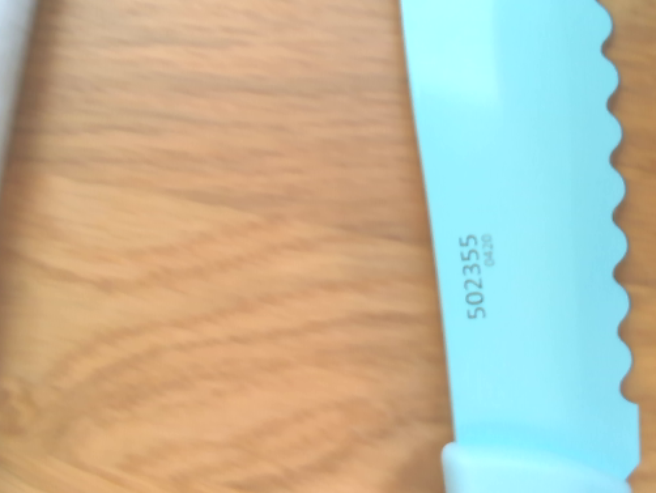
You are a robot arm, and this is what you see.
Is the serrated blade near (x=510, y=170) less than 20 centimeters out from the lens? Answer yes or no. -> yes
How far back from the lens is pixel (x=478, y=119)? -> 14.6 centimeters
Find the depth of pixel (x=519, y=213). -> 14.6 centimeters
